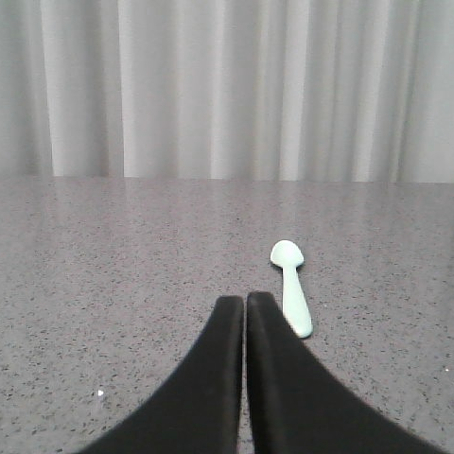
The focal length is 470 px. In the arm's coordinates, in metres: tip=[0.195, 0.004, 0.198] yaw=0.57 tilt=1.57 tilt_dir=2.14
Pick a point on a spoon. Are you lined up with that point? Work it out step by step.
Spoon: pixel (287, 255)
Spot straight below the gripper: below the picture
Offset right in the picture ≈ 0.058 m
Offset up in the picture ≈ 0.311 m
Picture right, in the arm's axes = (cos(yaw), sin(yaw)) = (cos(0.57), sin(0.57)) = (0.842, 0.540)
Picture up, in the arm's axes = (-sin(yaw), cos(yaw)) = (-0.540, 0.842)
Move = offset right · picture right + offset up · picture up = 0.058 · (0.842, 0.540) + 0.311 · (-0.540, 0.842) = (-0.119, 0.293) m
New position = tip + move = (0.195, 0.004) + (-0.119, 0.293) = (0.076, 0.297) m
Distance to move = √((-0.119)² + 0.293²) = 0.316 m
Lined up (within 0.02 m)? 0.316 ≥ 0.02, so no
